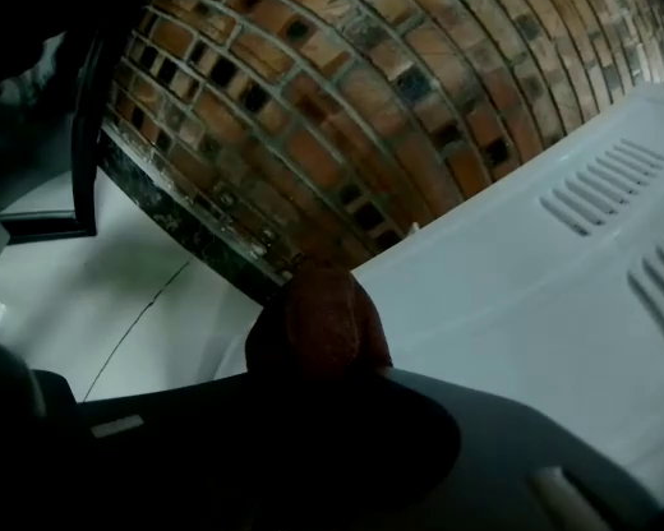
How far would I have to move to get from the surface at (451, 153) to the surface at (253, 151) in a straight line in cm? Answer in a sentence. The vector from the surface at (451, 153) to the surface at (253, 151) has a length of 31.6 centimeters.
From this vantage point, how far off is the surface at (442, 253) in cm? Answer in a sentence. The image puts the surface at (442, 253) at a depth of 14.3 centimeters.
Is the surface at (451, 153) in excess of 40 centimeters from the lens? no
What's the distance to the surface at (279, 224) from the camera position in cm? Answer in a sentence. The camera depth at the surface at (279, 224) is 36.7 centimeters.
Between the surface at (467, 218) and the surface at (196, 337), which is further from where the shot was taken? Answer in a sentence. Of the surface at (196, 337) and the surface at (467, 218), the camera is farther from the surface at (196, 337).
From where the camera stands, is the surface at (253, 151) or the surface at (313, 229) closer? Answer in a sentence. Between the surface at (313, 229) and the surface at (253, 151), the nearer to the camera turns out to be the surface at (253, 151).
